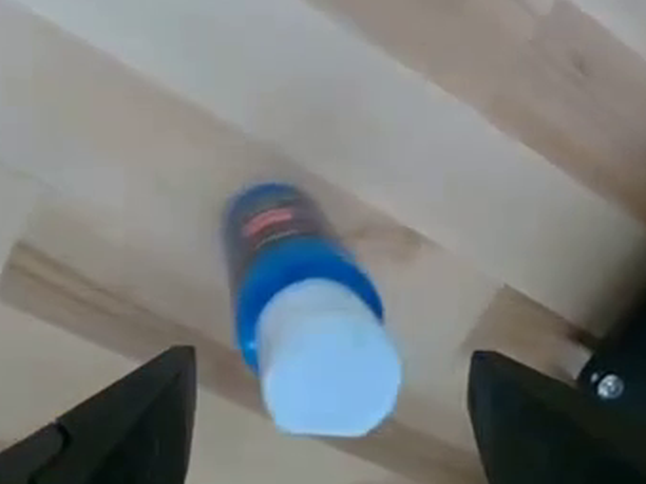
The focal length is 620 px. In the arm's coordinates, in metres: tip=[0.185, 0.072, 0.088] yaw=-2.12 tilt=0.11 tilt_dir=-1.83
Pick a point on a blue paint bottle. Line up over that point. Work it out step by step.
Blue paint bottle: at (304, 312)
Where the gripper would land: (331, 361)
Error right in the image ~ -0.004 m
Error up in the image ~ 0.007 m
Image right, in the arm's axes = (cos(yaw), sin(yaw)) = (cos(-2.12), sin(-2.12)) = (-0.522, -0.853)
Image up, in the arm's axes = (-sin(yaw), cos(yaw)) = (0.853, -0.522)
Move = error right * image right + error up * image up = -0.004 * (-0.522, -0.853) + 0.007 * (0.853, -0.522) = (0.008, 0.000) m
Target = tip + move = (0.185, 0.072) + (0.008, 0.000) = (0.193, 0.072) m
Length of the move = sqrt(0.008**2 + 0.000**2) = 0.008 m
Already lined up (within 0.02 m)? 0.008 < 0.02, so yes
